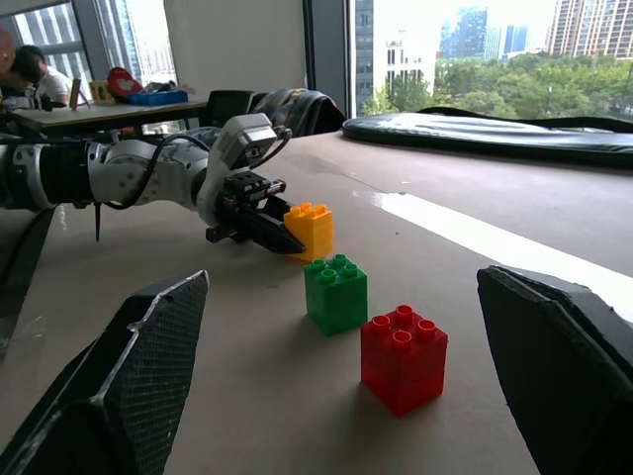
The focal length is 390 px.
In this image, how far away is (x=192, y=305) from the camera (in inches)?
3.60

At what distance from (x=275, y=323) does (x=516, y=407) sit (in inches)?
7.73

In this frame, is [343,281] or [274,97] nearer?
[343,281]

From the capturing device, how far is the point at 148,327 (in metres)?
0.069

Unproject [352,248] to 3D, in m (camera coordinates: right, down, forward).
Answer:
(0.039, 0.010, 0.352)

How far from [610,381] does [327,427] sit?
0.149 metres

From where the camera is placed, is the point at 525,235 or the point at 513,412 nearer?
the point at 513,412

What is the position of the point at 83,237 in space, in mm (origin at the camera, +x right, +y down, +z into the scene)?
(-239, -1, 417)

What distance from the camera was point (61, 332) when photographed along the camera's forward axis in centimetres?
27.2

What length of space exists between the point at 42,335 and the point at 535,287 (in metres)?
0.304

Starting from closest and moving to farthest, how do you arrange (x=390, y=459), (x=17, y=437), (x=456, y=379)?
(x=17, y=437), (x=390, y=459), (x=456, y=379)

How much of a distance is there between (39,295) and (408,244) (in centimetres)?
31.2

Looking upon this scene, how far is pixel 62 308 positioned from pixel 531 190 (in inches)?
19.03

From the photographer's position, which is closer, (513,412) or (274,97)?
(513,412)

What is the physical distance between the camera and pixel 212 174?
1.143ft

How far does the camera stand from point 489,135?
65.0cm

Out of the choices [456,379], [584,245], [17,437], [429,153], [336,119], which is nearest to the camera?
[17,437]

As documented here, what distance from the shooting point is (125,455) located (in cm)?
6.1

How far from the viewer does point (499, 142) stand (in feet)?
1.990

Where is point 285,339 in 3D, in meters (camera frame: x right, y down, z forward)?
(-0.014, 0.064, 0.247)

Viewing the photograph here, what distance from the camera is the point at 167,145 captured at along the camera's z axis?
38.4cm

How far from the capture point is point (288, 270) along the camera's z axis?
0.325 meters

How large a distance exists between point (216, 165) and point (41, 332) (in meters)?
0.182
